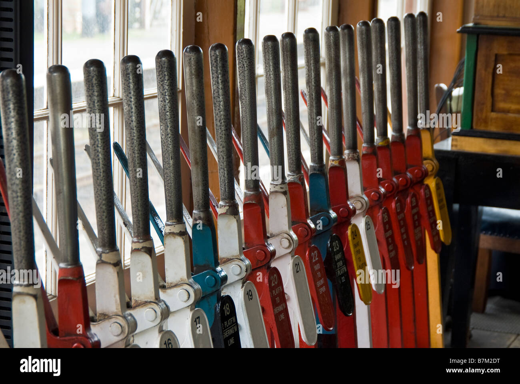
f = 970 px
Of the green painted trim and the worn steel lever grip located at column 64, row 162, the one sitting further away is the green painted trim.
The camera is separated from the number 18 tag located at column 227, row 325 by 6.7 feet.
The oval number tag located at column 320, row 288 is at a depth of 7.5 feet.
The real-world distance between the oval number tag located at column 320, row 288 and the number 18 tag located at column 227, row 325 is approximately 1.0 feet.
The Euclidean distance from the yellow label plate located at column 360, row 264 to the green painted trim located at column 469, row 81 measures 2.8 feet.
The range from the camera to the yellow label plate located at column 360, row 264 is 8.0 feet.
